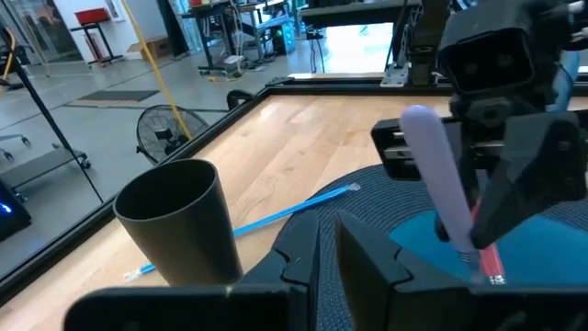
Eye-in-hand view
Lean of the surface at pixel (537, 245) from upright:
29 degrees
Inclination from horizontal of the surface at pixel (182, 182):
74 degrees
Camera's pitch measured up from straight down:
58 degrees
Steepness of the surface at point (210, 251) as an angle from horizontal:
82 degrees
